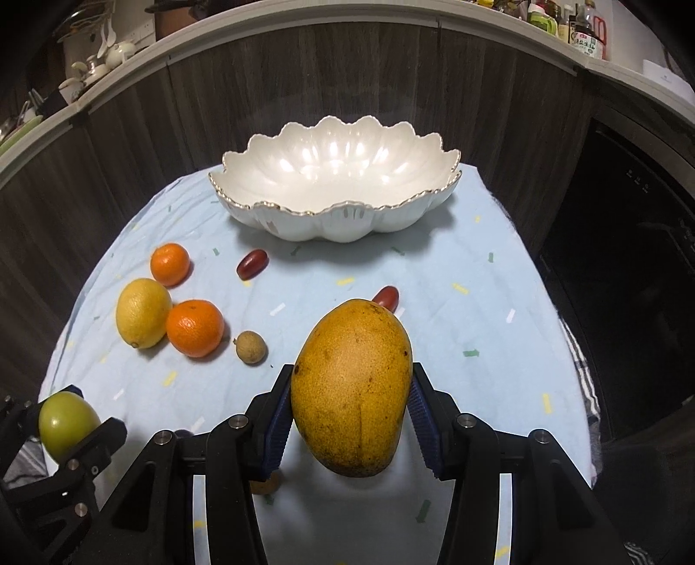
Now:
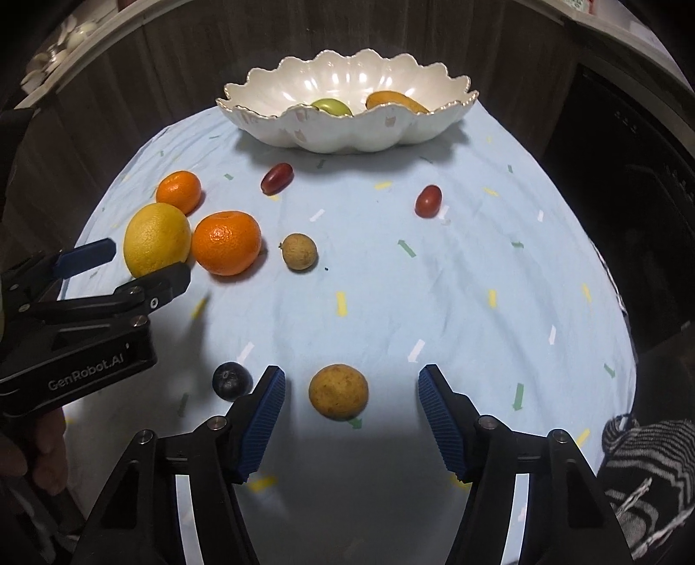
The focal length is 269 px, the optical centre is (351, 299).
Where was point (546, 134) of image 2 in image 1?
[559, 194]
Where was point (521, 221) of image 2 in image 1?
[484, 324]
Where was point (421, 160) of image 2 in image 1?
[392, 251]
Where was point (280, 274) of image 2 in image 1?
[235, 363]
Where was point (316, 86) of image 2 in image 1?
[315, 155]
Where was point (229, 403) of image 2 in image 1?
hidden
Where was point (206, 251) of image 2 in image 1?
[176, 336]
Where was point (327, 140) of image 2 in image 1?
[295, 233]
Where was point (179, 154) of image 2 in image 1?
[182, 214]
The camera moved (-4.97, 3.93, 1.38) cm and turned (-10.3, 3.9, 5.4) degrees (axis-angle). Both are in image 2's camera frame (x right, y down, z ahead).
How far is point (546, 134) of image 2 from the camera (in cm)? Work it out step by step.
Match in image 1: (559, 194)
Lens distortion: too large to triangulate
Depth by eye ≈ 49.4 cm
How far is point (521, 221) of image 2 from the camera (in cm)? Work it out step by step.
Match in image 1: (484, 324)
Lens distortion: too large to triangulate
Depth by eye ≈ 18.3 cm
